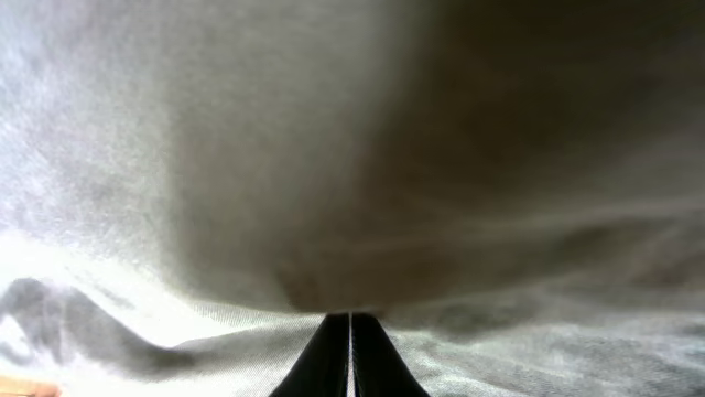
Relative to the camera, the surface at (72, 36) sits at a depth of 6.4cm.
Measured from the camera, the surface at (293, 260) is 8.8cm away.
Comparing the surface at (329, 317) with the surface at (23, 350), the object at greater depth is the surface at (23, 350).
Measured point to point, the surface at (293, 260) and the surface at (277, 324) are 3.5cm apart.
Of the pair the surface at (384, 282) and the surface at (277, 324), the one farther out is the surface at (277, 324).
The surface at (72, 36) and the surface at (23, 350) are 19.0cm apart.
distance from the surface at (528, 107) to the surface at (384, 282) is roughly 5.1cm
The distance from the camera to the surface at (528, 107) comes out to 5.9cm.
